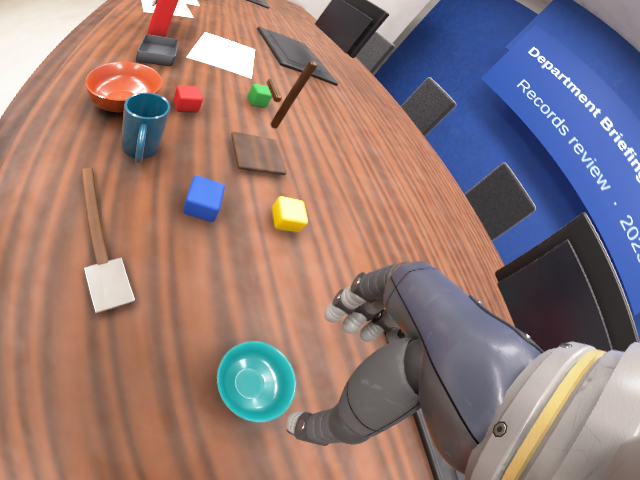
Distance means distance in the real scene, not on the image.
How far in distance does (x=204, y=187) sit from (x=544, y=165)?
3.484 metres

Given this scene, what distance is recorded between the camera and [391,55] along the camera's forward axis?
13.248 feet

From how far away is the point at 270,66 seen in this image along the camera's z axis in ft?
2.636

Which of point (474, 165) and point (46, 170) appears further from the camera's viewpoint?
point (474, 165)

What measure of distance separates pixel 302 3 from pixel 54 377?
3485 millimetres

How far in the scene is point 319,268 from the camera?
1.464ft

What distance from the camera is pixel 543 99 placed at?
200.6 cm

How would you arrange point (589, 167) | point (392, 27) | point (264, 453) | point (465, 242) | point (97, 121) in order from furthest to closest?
point (392, 27) → point (589, 167) → point (465, 242) → point (97, 121) → point (264, 453)

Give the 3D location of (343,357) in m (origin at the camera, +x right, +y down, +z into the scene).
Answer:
(0.034, 0.170, 0.378)

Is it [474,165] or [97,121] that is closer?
[97,121]

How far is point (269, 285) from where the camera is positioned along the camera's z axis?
37.8 cm

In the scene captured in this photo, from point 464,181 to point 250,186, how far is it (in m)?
3.495

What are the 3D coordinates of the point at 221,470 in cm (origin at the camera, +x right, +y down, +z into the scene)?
(-10.5, 24.5, 21.0)

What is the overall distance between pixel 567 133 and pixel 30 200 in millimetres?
3459

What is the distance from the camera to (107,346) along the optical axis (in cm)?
21.8

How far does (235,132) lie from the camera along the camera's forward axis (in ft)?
1.612

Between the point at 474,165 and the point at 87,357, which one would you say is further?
the point at 474,165

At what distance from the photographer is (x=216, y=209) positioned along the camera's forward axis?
355 millimetres

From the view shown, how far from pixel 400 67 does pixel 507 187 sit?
11.055 feet

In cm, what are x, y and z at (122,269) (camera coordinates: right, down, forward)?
(-22.7, 3.4, 26.3)

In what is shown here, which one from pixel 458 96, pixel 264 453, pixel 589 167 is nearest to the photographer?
pixel 264 453

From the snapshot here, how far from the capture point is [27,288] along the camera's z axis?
183 mm

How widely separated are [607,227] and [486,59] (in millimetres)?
2649
